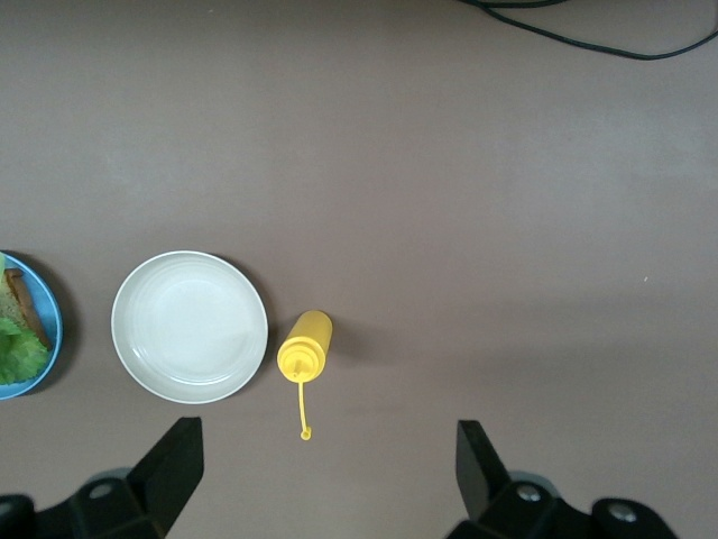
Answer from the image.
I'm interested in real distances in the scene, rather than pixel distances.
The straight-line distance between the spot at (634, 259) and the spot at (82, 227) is 71.4 cm.
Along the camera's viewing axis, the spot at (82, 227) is 55.6 cm out.
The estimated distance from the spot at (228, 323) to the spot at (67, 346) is 22.3 cm.
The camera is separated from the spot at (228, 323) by 56.6 cm.
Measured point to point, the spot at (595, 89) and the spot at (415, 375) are 42.5 cm apart.
